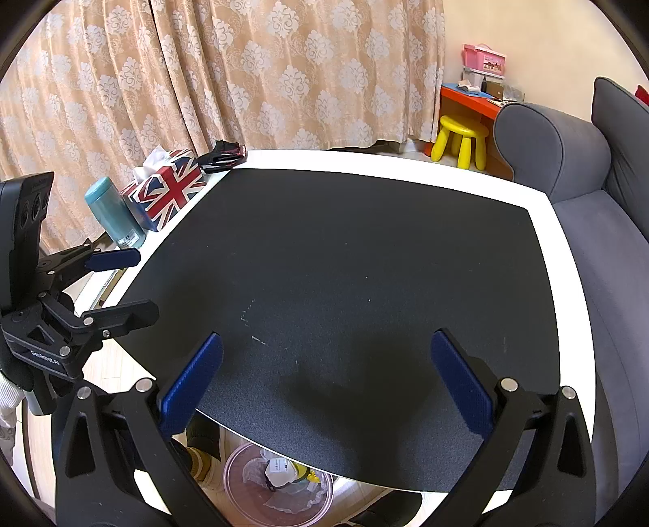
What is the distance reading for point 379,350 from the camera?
0.238 metres

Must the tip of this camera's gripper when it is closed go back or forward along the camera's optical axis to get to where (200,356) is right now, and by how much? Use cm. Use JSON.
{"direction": "back", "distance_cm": 4.3}

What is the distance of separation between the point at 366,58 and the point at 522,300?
1169 millimetres

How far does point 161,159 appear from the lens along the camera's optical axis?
42.5 centimetres

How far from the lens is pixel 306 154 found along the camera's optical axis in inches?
21.04

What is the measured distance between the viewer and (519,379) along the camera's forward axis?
0.603 ft

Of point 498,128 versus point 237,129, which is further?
point 237,129

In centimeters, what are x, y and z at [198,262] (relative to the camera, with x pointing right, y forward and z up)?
(-19.3, 34.9, 0.0)

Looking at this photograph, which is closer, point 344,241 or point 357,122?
point 344,241

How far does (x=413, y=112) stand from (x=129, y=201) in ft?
4.495

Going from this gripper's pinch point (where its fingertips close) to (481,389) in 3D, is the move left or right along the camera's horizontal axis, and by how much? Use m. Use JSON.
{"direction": "right", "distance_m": 0.052}

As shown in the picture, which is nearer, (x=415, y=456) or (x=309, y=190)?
(x=415, y=456)

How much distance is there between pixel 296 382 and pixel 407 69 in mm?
1340

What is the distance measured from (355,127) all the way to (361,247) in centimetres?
103.7

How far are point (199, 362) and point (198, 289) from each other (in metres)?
0.261

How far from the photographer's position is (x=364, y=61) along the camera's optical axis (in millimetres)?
859

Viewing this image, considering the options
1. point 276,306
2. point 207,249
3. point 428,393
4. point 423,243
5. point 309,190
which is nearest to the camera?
point 428,393

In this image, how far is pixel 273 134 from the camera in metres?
1.075

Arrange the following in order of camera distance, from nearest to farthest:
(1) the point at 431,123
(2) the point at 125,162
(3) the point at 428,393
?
(3) the point at 428,393 → (2) the point at 125,162 → (1) the point at 431,123

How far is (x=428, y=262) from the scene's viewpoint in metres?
0.301

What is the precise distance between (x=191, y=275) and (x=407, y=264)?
11.97 inches

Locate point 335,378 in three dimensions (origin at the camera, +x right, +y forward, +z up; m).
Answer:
(0.011, 0.224, -0.113)

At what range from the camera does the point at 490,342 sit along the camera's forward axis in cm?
22.0

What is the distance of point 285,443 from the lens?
185mm

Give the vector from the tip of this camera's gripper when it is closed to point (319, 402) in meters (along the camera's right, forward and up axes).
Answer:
(-0.006, 0.081, -0.096)

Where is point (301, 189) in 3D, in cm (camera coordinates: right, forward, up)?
(-4.2, 43.7, 13.1)

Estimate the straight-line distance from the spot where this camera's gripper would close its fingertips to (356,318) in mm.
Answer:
142
